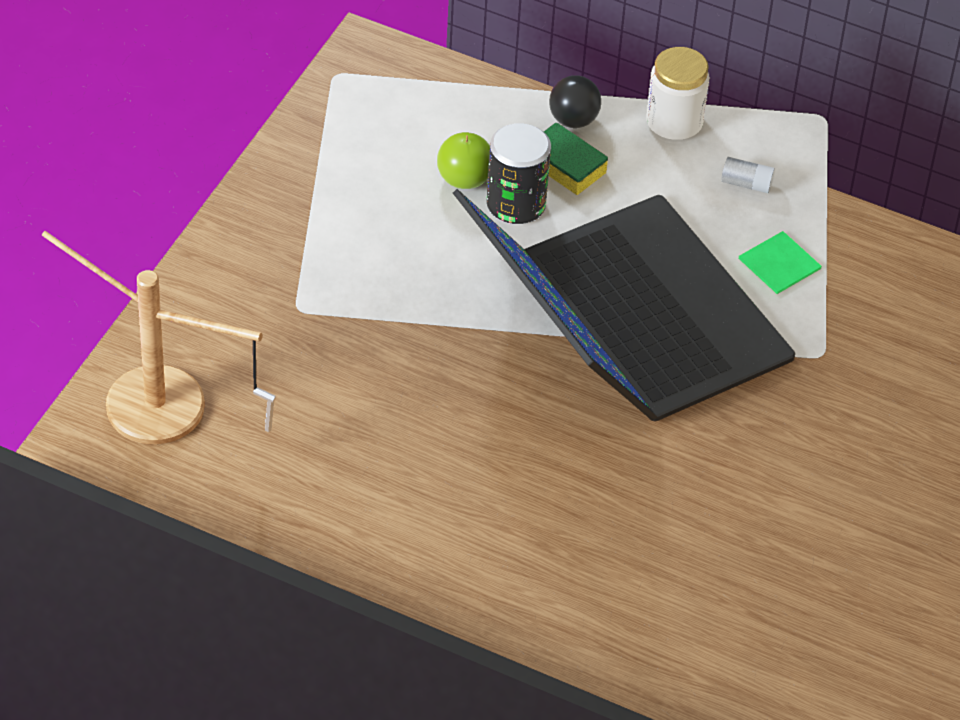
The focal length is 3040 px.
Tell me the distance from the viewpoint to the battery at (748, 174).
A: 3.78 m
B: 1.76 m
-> A
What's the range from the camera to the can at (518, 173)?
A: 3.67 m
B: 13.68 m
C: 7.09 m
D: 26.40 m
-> A
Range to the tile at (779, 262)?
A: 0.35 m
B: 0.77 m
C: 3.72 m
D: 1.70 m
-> C
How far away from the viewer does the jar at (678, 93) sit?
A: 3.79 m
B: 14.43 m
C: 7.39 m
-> A
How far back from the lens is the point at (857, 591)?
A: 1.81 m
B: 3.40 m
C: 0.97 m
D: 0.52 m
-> B
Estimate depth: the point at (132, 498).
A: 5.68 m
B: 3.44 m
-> B
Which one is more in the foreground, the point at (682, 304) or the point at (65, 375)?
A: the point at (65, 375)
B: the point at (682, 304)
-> B
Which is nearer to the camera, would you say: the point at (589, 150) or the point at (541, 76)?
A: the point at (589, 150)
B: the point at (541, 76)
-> A
